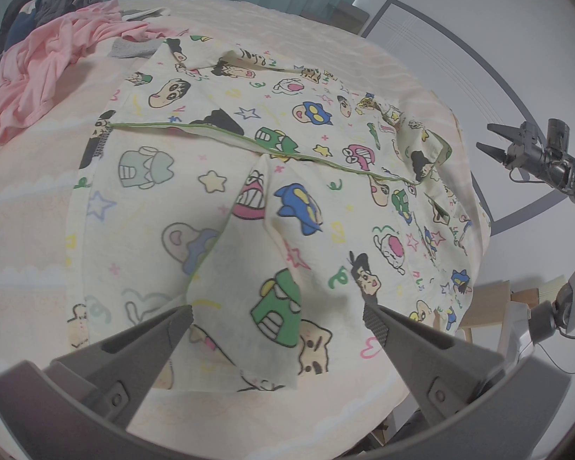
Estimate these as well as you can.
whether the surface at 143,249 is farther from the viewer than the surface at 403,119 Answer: no
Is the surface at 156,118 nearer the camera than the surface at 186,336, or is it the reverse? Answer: the surface at 186,336
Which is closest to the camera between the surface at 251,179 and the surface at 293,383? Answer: the surface at 293,383
